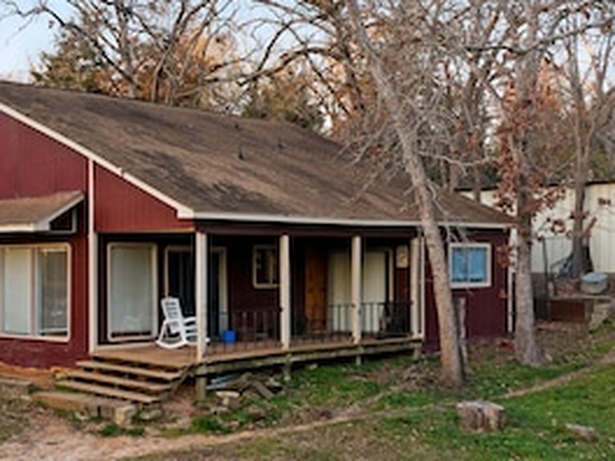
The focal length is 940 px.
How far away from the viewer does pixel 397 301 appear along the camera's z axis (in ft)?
62.3

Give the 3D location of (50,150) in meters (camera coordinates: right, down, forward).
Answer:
(-4.44, -1.39, 15.81)

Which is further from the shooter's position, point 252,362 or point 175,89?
point 175,89

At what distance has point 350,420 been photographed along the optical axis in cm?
1265

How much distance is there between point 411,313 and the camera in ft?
61.4

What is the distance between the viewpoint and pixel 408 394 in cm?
1442

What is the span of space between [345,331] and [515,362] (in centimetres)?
326

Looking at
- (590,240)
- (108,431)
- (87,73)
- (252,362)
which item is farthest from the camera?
(87,73)

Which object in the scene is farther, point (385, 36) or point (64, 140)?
point (385, 36)

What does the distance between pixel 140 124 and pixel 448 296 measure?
275 inches

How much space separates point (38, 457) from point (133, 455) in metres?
1.22

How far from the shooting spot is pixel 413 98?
600 inches

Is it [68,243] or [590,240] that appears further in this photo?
[590,240]

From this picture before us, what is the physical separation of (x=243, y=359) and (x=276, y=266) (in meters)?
4.25

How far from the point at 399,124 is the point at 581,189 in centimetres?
1337

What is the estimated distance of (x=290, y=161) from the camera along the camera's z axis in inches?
779

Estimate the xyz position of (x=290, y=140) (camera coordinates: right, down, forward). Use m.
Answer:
(-0.45, -2.09, 22.24)

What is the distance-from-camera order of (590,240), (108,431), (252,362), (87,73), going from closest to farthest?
(108,431) < (252,362) < (590,240) < (87,73)

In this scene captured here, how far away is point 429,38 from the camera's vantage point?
13.4 meters

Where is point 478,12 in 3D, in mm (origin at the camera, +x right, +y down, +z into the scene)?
(3037, -3935, 17816)

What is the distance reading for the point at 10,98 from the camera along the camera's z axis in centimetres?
1682

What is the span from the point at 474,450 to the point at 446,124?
278 inches

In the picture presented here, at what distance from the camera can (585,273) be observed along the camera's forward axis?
27.6 meters
